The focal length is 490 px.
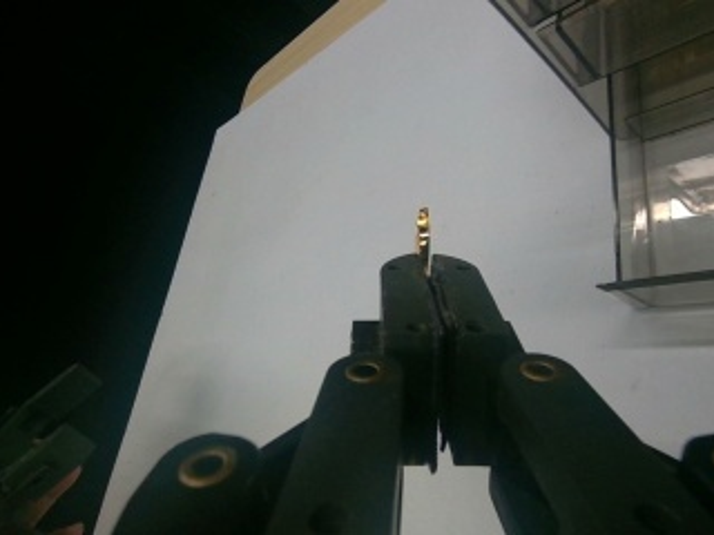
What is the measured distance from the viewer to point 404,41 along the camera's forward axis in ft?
1.133

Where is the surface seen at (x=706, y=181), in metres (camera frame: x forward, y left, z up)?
(0.158, -0.119, 0.029)

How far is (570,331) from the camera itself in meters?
0.182

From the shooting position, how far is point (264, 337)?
0.363 metres

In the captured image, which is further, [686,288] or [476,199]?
[476,199]

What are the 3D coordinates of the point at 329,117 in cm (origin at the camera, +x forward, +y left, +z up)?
(39.7, 2.2, 12.3)

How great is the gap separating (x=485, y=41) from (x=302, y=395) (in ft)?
0.781

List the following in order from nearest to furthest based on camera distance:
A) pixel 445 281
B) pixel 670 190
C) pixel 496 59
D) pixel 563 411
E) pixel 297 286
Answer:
1. pixel 563 411
2. pixel 445 281
3. pixel 670 190
4. pixel 496 59
5. pixel 297 286

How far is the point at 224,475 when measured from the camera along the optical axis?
55mm

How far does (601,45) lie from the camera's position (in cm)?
14.7

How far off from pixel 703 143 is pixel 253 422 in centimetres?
30.0

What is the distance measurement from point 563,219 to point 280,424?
0.213 meters

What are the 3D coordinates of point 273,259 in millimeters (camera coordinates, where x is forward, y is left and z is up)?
(393, 66, 6)

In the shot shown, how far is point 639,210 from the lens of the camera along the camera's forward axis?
0.173 meters

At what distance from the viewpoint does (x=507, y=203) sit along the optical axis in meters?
0.225

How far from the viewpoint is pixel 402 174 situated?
0.971 ft

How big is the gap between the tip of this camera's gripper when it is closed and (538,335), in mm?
101

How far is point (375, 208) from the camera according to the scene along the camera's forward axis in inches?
12.07

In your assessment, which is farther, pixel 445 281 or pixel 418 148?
pixel 418 148

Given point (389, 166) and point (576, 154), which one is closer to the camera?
point (576, 154)

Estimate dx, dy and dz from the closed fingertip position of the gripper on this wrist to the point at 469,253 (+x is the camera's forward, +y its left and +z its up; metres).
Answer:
(0.123, -0.040, 0.013)

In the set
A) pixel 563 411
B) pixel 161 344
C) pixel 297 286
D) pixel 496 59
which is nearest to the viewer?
pixel 563 411

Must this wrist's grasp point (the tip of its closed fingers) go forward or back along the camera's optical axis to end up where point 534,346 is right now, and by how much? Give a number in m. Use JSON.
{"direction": "forward", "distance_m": 0.079}

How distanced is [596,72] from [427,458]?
141 mm

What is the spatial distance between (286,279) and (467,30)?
0.684ft

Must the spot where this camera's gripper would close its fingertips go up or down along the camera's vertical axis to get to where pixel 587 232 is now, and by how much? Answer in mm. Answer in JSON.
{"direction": "up", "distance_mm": 20}
